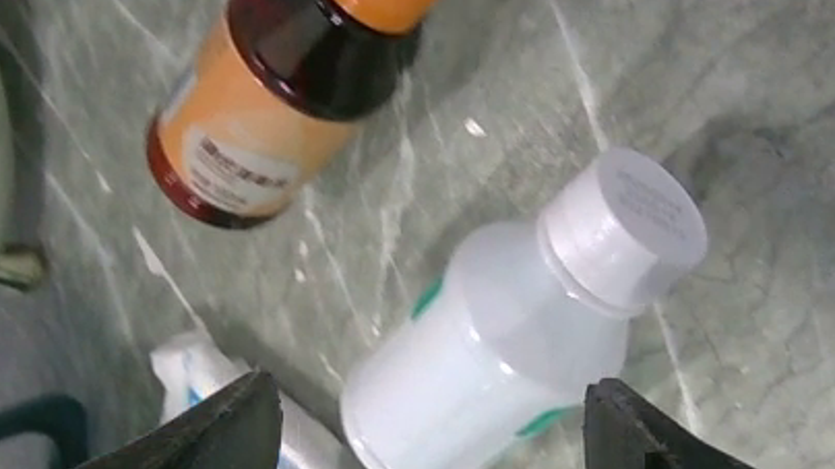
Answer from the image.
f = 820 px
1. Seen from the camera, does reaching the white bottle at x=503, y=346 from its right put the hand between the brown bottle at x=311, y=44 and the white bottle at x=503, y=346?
no
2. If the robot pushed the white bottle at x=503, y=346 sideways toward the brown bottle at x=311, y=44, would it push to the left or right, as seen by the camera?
left
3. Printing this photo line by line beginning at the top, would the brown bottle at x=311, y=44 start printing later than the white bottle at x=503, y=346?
no
